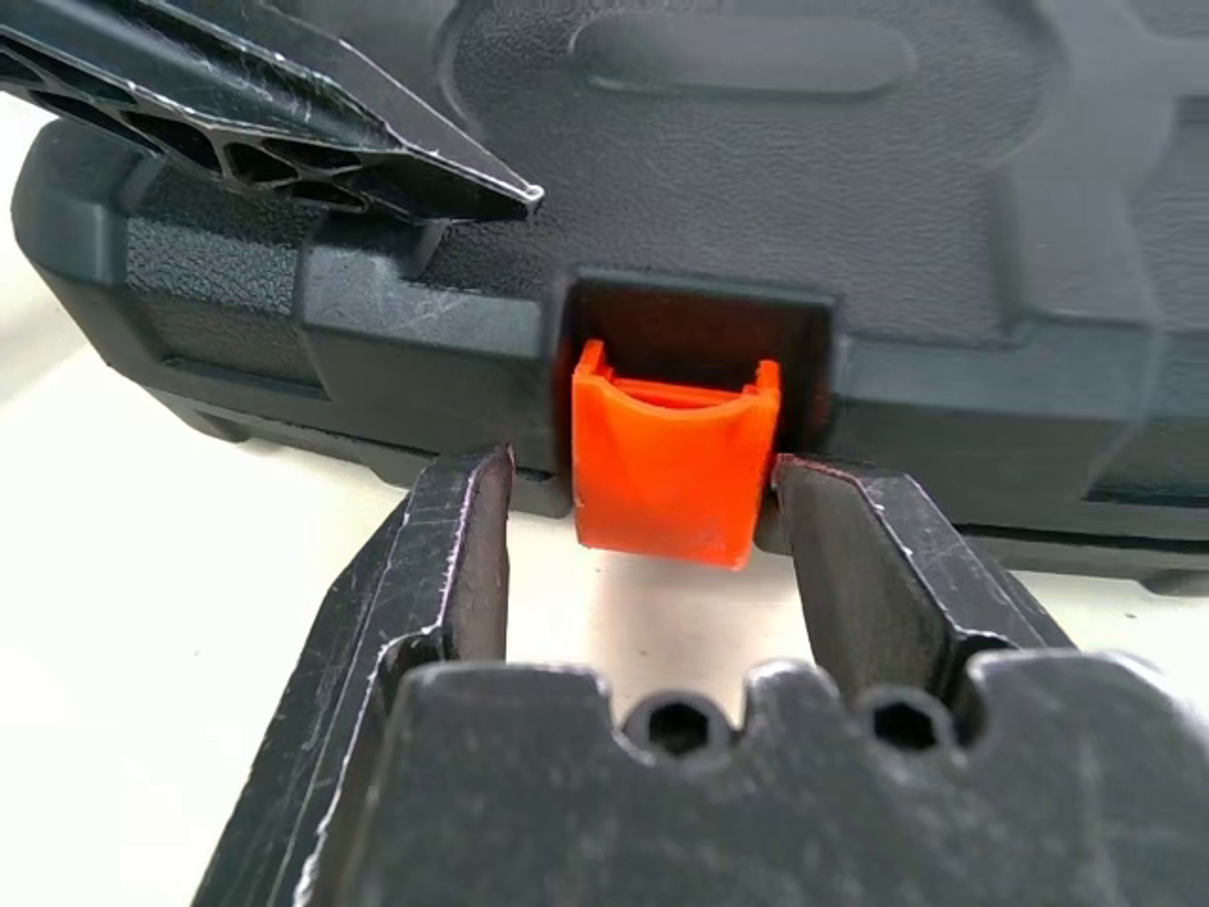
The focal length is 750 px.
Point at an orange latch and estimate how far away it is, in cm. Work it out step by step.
Pixel: (669, 458)
Opposite edges: (573, 443), (766, 466)
Apparent size = √((766 − 573)² + (466 − 443)²) = 194 px
Physical size ≈ 2.8 cm
Depth = focal length × physical size ÷ apparent size = 750 × 2.8 ÷ 194 = 10.8 cm
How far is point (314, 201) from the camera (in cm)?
10.9
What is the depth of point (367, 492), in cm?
15.8
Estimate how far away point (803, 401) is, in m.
0.106
